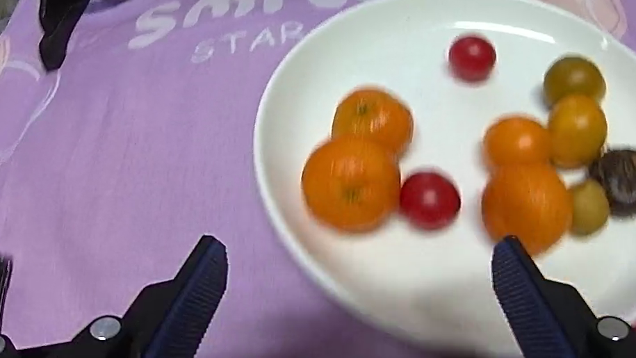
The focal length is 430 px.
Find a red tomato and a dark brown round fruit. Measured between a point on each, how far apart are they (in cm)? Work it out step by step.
Red tomato: at (427, 198), depth ≈ 19.3 cm
Dark brown round fruit: at (628, 176), depth ≈ 19.5 cm
Offset in the image plane ≈ 11.3 cm
Depth offset = 19.5 - 19.3 = 0.2 cm
Straight-line distance = √(offset in the image plane² + depth offset²) = √(11.3² + 0.2²) = 11.3 cm
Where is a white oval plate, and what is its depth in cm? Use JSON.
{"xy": [424, 286], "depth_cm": 18.6}
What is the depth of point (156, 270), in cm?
19.8
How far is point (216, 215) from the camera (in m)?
0.22
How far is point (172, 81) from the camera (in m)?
0.28
